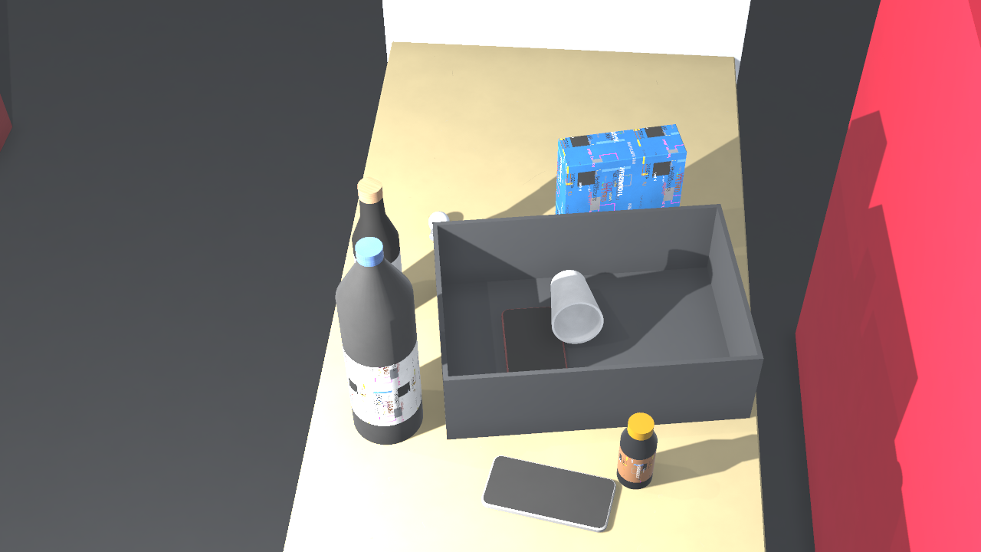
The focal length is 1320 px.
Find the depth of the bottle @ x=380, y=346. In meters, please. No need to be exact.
1.5 m.
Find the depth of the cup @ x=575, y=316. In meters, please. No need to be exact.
1.7 m.
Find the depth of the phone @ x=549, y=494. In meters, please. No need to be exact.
1.6 m.
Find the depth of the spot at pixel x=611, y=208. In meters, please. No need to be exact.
1.7 m.
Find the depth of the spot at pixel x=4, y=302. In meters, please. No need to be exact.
2.7 m.
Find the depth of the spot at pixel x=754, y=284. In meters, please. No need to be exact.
2.7 m.
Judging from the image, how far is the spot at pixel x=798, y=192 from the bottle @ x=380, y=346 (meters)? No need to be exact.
1.7 m.
